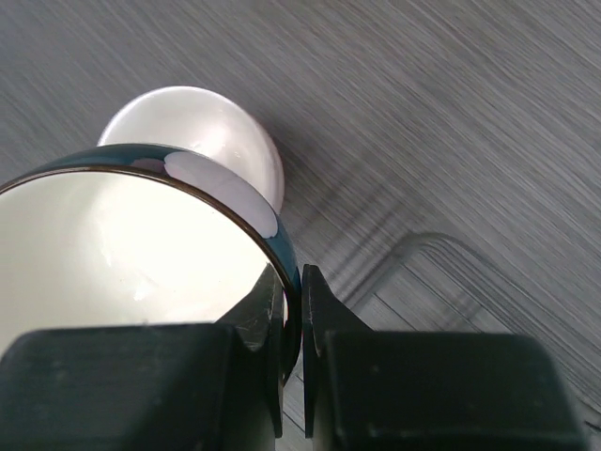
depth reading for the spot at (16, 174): 36 centimeters
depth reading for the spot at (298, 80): 29 centimeters
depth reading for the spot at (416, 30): 27 centimeters
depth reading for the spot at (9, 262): 13 centimeters
